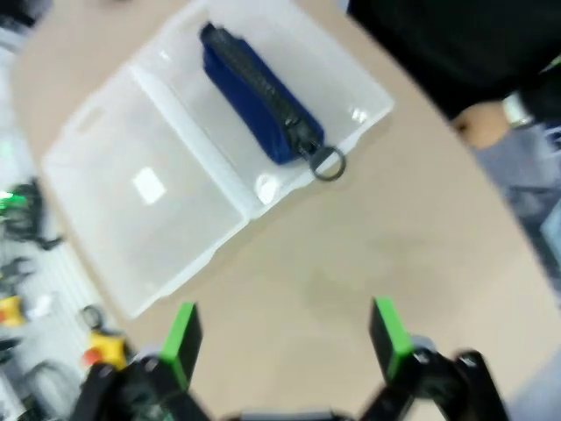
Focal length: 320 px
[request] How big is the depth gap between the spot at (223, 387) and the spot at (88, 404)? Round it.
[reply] 37 centimeters
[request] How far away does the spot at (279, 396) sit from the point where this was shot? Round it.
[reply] 42 centimeters
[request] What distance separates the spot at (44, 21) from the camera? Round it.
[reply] 49 centimeters
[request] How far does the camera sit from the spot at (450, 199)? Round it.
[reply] 40 centimeters
